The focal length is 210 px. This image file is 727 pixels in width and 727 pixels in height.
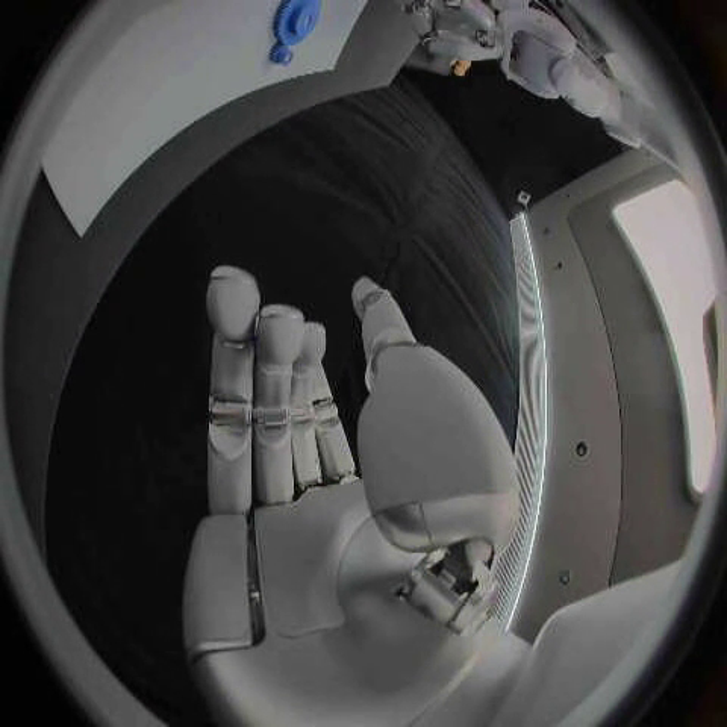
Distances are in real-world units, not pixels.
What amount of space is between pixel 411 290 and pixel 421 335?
163 millimetres

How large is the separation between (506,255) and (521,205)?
1.108 m

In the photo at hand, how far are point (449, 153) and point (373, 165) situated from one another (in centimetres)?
129.5

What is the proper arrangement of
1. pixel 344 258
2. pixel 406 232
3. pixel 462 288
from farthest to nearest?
pixel 462 288 → pixel 406 232 → pixel 344 258

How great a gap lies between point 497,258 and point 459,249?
0.823 metres

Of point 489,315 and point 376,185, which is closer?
point 376,185

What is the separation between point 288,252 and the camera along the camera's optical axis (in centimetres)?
55.3

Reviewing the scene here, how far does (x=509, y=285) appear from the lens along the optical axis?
5.437ft

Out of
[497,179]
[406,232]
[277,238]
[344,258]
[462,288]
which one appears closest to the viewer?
[277,238]

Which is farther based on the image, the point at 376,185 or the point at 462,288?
the point at 462,288

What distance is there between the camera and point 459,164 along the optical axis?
1519mm

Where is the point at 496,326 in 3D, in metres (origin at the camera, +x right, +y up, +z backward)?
(1.024, 0.215, -1.292)

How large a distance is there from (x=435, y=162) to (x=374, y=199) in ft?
3.067

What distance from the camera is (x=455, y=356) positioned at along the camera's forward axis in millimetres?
935

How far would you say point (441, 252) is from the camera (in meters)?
1.015

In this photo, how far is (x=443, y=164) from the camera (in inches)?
50.31

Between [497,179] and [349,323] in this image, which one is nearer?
[349,323]

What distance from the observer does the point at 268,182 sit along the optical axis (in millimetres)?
523

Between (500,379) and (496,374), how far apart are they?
80mm

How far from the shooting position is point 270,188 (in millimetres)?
527

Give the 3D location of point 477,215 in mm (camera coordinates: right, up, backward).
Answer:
(1089, 1067, -1471)

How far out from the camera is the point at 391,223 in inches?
32.35

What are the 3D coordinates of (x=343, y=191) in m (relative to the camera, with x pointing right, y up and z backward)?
(-0.058, 0.542, -0.694)
